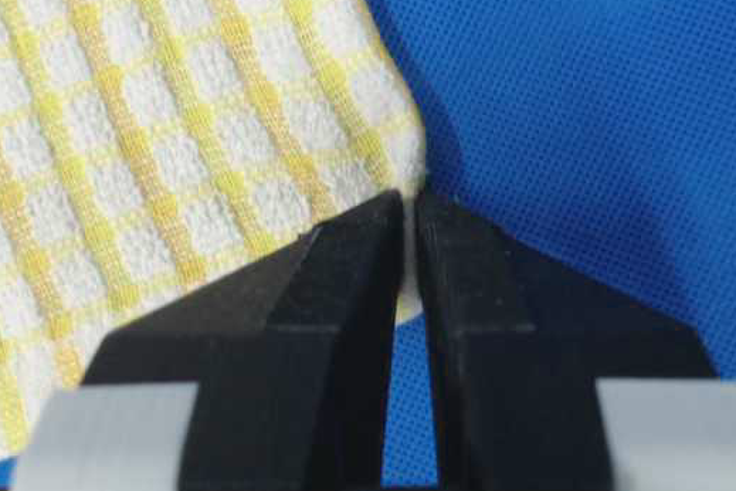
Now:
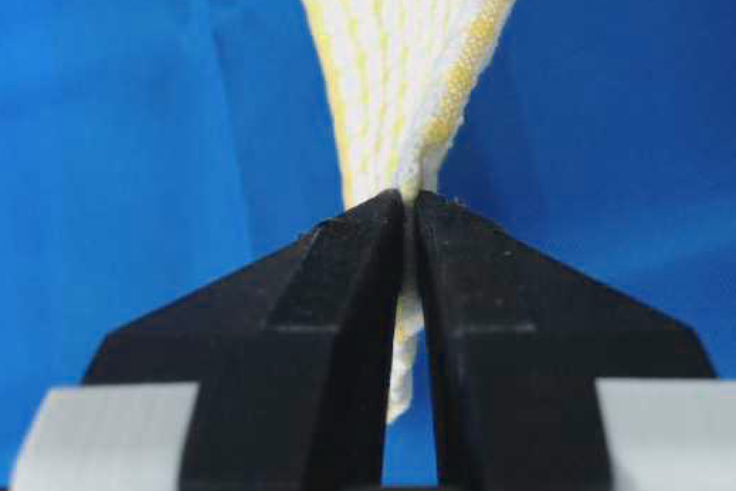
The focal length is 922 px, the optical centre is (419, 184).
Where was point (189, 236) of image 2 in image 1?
out of view
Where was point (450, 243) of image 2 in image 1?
on the gripper
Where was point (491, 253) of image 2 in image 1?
on the gripper
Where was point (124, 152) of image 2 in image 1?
out of view
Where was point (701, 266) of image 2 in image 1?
[641, 28]
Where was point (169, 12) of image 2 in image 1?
out of view
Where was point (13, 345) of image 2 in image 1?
out of view
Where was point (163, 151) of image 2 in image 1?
out of view
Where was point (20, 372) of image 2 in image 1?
out of view
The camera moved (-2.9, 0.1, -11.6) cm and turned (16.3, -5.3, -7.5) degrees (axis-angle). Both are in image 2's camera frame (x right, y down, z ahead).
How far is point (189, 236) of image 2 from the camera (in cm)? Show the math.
Same point in image 1: out of view, so can't triangulate
Depth ≈ 32.3 cm
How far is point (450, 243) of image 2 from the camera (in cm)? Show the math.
Same point in image 1: it moves with the camera, so can't triangulate
Depth ≈ 11.8 cm
